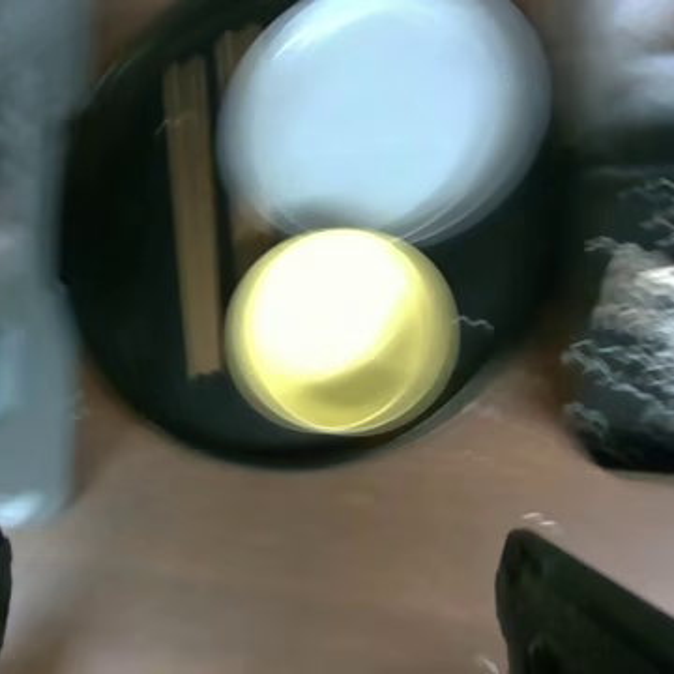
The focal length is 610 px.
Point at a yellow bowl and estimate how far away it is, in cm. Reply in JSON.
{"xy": [343, 315], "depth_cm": 40.2}
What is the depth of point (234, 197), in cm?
44.3
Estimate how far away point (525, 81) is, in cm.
37.4
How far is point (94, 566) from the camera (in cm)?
45.1
